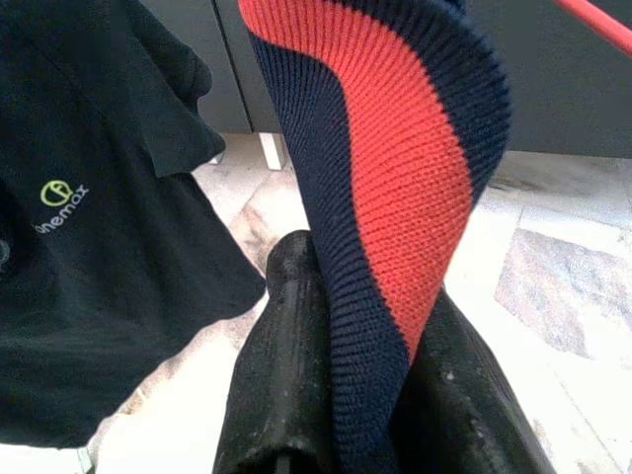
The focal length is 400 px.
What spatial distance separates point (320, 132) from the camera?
65mm

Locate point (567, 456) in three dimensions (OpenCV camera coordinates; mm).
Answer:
(392, 343, 624)

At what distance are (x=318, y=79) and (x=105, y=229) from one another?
38.2 cm

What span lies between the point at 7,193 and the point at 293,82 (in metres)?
0.34

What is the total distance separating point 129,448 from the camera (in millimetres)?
724

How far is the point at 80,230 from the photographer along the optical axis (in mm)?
366

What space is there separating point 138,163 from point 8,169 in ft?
0.34

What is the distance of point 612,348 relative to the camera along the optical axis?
714mm

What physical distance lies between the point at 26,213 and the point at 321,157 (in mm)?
355

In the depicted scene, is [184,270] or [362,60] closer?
[362,60]

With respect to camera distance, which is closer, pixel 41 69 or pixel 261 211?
pixel 41 69

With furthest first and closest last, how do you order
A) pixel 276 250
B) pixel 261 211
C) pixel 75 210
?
1. pixel 261 211
2. pixel 75 210
3. pixel 276 250

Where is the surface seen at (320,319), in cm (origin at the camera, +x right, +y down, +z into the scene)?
(0.0, 1.3, 6.3)

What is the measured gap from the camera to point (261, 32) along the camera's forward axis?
63 mm

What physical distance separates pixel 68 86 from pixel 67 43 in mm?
32

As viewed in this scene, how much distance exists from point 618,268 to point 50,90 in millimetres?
967

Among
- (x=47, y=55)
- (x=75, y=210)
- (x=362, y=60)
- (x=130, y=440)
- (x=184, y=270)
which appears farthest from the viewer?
(x=130, y=440)

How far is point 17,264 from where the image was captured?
1.143ft

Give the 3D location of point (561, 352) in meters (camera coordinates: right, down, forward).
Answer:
(0.443, 0.207, 0.721)

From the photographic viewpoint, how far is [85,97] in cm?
31.1

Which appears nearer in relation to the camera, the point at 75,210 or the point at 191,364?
the point at 75,210

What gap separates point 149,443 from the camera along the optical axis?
2.380 feet

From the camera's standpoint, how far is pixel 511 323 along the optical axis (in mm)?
762
